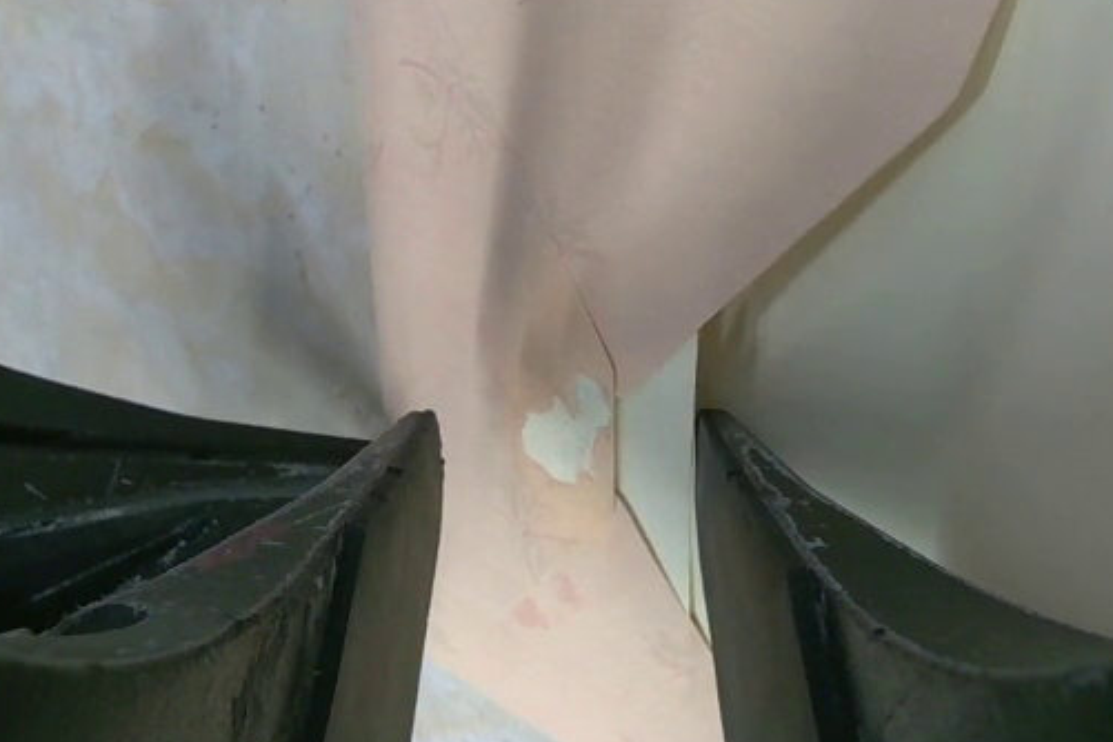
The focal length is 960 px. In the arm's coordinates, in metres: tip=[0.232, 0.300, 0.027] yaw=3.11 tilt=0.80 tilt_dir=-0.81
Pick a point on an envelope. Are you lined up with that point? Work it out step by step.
Envelope: at (760, 178)
Spot straight below the gripper: (610, 402)
Offset right in the image ~ 0.025 m
Offset up in the image ~ 0.041 m
Image right, in the arm's axes = (cos(yaw), sin(yaw)) = (cos(3.11), sin(3.11)) = (-1.000, 0.032)
Image up, in the arm's axes = (-sin(yaw), cos(yaw)) = (-0.032, -1.000)
Move = offset right * image right + offset up * image up = 0.025 * (-1.000, 0.032) + 0.041 * (-0.032, -1.000) = (-0.026, -0.040) m
New position = tip + move = (0.232, 0.300) + (-0.026, -0.040) = (0.206, 0.260) m
Length of the move = sqrt((-0.026)**2 + (-0.040)**2) = 0.048 m
Lined up (within 0.02 m)? 0.048 >= 0.02, so no
